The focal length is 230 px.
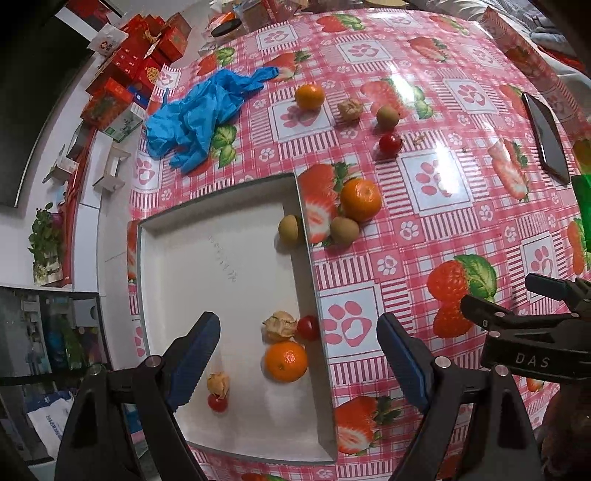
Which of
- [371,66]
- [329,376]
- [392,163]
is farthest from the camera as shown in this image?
[371,66]

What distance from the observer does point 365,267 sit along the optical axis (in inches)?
8.10

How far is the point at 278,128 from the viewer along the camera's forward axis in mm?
248

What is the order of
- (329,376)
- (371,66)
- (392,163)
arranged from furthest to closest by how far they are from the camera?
(371,66) > (392,163) > (329,376)

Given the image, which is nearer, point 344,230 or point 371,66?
point 344,230

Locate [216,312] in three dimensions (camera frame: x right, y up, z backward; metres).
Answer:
(-0.089, -0.064, -0.230)

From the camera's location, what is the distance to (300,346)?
0.190 metres

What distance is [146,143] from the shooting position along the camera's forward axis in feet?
0.907

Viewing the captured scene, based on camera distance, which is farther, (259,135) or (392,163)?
(259,135)

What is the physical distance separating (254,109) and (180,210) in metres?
0.167

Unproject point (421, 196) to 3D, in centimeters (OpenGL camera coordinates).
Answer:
(12.4, 5.6, -20.0)

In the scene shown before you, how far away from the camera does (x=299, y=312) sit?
0.211 m

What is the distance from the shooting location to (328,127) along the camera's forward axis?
0.233 meters

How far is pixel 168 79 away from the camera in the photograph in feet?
1.034

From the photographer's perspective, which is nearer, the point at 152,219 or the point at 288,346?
the point at 288,346

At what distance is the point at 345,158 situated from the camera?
0.223 m

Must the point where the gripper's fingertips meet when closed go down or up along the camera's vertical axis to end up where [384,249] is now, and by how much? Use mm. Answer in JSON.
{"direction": "up", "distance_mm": 38}

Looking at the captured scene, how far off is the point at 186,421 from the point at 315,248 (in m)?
0.290

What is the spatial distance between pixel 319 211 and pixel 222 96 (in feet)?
0.699

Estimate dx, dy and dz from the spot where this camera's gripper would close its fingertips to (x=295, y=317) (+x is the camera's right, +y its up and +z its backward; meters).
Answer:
(-0.002, -0.027, -0.080)

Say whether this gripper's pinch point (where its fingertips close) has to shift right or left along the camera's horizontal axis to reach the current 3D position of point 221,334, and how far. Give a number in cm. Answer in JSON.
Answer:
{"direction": "left", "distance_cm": 8.2}

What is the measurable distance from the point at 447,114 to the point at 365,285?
0.235 m

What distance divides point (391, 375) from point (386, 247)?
125 mm

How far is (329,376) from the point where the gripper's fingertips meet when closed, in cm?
8.9

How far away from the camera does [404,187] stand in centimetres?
20.5

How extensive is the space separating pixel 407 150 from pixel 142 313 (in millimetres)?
355

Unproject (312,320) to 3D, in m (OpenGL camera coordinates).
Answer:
(0.013, -0.059, -0.193)
